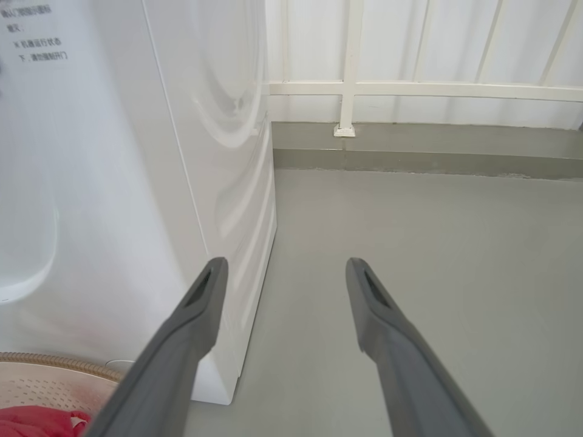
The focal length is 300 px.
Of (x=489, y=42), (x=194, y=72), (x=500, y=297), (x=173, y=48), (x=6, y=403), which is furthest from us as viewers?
(x=489, y=42)

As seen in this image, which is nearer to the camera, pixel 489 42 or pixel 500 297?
pixel 500 297

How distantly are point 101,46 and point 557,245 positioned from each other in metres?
0.884

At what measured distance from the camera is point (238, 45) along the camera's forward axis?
33.5cm

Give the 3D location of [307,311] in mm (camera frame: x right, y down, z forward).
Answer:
(28, 171, 552)

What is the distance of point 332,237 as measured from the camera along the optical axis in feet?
2.344

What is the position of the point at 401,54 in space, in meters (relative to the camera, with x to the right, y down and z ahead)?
(0.335, -0.504, 0.918)

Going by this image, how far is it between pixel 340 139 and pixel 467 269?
21.50 inches

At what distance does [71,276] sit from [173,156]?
0.149 meters

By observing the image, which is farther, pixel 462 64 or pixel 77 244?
pixel 462 64

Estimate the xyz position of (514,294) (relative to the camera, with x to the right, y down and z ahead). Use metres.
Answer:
(0.420, 0.143, 0.574)

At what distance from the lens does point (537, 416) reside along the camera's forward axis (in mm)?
408

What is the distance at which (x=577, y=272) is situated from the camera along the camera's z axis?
611 millimetres

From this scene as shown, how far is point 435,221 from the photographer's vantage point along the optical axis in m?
0.755

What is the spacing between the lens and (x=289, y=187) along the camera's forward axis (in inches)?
34.78

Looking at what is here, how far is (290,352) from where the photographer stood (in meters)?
0.490

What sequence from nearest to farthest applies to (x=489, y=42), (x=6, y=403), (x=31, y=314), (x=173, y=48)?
(x=173, y=48) → (x=31, y=314) → (x=6, y=403) → (x=489, y=42)

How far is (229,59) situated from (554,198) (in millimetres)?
939

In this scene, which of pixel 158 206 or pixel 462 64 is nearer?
pixel 158 206

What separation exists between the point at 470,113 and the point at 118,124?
1178mm

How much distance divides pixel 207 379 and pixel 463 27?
3.572 feet

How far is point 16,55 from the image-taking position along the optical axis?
0.137m

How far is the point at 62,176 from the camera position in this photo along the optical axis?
0.591 ft
